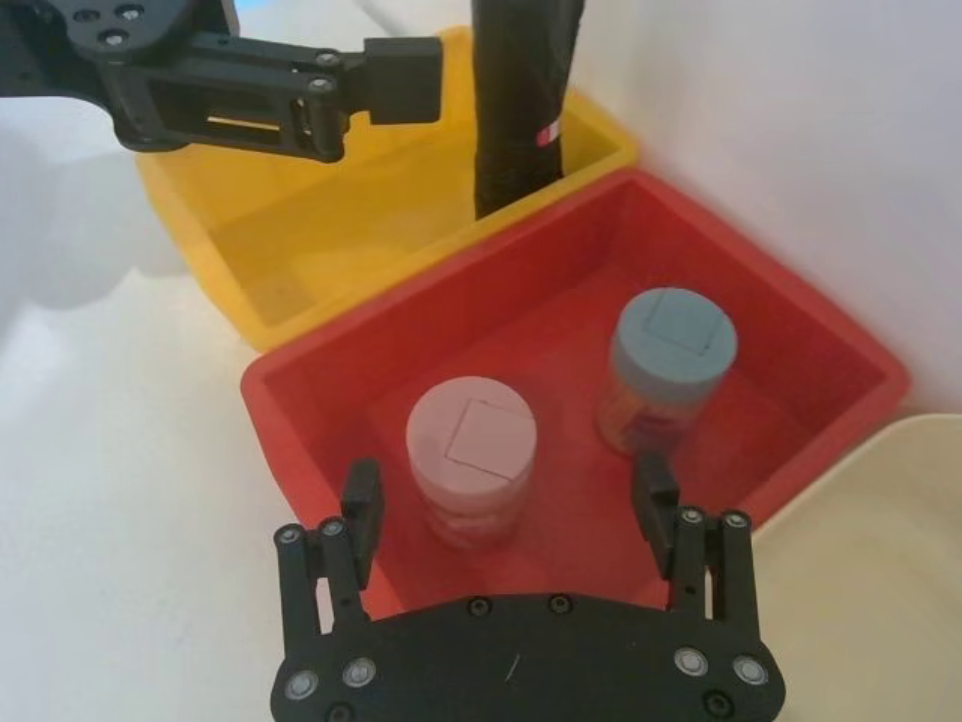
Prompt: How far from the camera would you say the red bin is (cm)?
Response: 28.3

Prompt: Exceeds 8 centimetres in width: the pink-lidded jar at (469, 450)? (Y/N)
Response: N

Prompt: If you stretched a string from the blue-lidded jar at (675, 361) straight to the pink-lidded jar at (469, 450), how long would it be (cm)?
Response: 9.0

